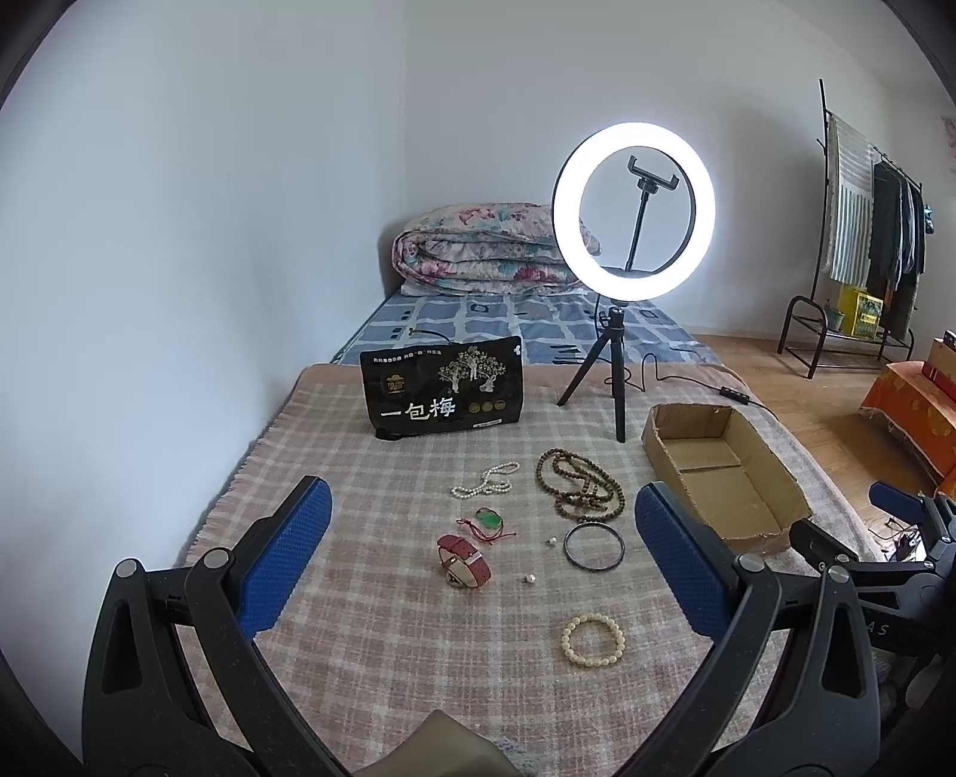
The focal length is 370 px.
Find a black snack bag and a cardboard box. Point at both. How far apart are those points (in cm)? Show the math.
Black snack bag: pixel (423, 389), depth ≈ 54.2 cm
Cardboard box: pixel (705, 452), depth ≈ 49.4 cm
Difference in the image plane ≈ 45.0 cm
Depth difference = 54.2 − 49.4 = 4.8 cm
Straight-line distance = √(difference in the image plane² + depth difference²) = √(45.0² + 4.8²) = 45.3 cm
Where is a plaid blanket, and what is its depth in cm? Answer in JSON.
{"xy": [373, 646], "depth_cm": 26.8}
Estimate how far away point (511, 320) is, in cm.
108.3
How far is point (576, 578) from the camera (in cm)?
33.8
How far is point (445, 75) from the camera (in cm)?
131.4
